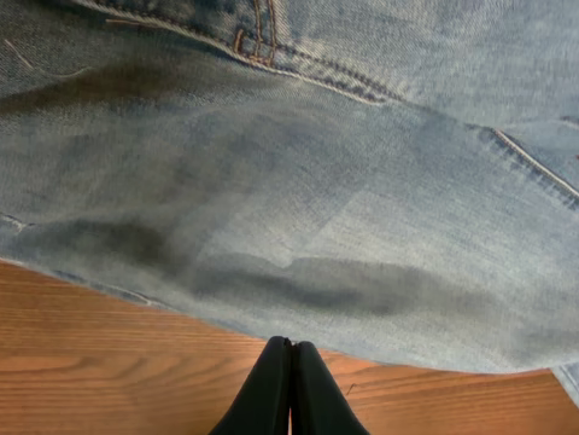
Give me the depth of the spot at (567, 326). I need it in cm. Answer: About 29.3 cm.
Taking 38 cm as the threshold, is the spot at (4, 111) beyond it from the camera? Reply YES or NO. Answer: NO.
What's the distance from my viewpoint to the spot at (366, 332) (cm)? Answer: About 28.0 cm.
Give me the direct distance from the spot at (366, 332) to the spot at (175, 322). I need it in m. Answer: About 0.135 m.
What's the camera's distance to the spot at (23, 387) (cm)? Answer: About 28.5 cm.
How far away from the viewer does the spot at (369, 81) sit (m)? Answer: About 0.204 m.
